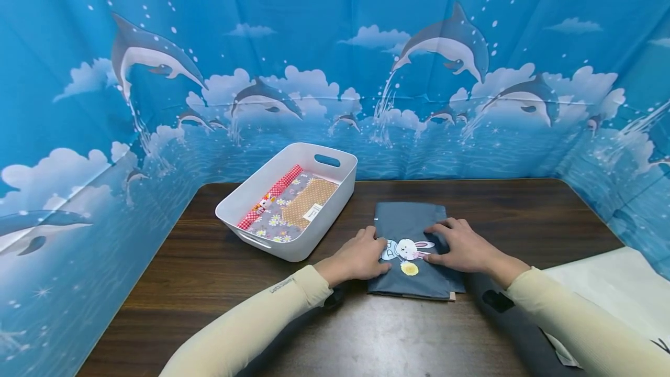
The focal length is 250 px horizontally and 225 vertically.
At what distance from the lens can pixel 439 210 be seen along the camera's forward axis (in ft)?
1.94

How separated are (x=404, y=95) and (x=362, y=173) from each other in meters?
0.26

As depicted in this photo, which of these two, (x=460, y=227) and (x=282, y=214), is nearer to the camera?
(x=460, y=227)

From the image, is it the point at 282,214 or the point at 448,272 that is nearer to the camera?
the point at 448,272

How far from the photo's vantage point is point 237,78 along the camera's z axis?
516 millimetres

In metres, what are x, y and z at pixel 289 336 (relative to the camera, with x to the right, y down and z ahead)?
(-0.090, 0.281, 0.421)

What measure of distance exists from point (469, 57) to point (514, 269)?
425mm

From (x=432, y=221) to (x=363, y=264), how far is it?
24.3cm

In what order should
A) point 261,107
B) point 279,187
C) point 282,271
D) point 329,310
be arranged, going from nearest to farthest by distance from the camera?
point 329,310
point 282,271
point 261,107
point 279,187

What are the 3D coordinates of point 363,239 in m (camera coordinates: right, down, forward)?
(0.038, 0.108, 0.459)

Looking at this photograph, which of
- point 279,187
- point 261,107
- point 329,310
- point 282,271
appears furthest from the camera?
point 279,187

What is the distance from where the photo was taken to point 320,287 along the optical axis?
354 millimetres

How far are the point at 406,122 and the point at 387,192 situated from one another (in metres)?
0.23

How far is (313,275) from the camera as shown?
358 millimetres

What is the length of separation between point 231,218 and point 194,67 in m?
0.35

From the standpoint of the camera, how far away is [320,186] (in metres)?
0.66

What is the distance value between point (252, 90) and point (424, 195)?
0.51m

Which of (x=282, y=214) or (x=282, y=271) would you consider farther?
(x=282, y=214)

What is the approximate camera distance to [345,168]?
65.5cm

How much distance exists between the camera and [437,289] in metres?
0.45

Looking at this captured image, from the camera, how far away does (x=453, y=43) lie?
463 millimetres

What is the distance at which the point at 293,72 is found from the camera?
52.2 cm

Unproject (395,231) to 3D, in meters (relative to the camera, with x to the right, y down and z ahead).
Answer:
(0.117, 0.113, 0.558)
